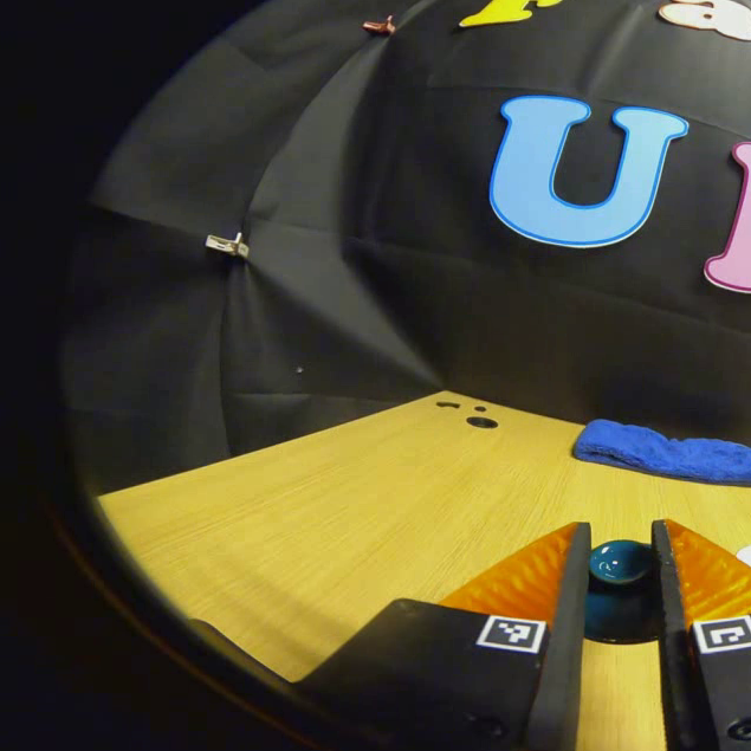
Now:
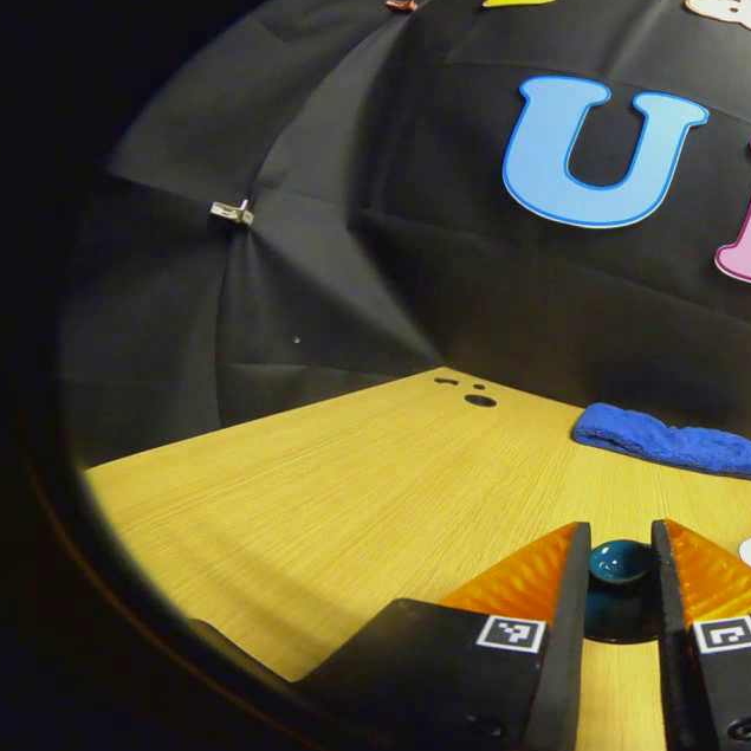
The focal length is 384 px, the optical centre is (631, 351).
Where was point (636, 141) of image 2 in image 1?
[619, 157]
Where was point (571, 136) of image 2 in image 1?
[555, 156]
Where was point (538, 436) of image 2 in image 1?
[540, 455]
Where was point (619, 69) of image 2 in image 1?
[597, 84]
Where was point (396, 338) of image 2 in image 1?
[397, 364]
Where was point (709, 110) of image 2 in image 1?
[688, 121]
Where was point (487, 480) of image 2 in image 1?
[490, 499]
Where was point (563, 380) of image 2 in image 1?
[563, 398]
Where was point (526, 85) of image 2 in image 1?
[507, 107]
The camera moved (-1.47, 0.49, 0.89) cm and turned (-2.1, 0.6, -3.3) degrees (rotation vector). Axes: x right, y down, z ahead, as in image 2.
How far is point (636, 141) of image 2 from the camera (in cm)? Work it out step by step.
Match in image 1: (619, 157)
Lens distortion: too large to triangulate
Depth ≈ 57.9 cm
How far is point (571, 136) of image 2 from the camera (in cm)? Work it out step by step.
Match in image 1: (555, 156)
Lens distortion: too large to triangulate
Depth ≈ 56.3 cm
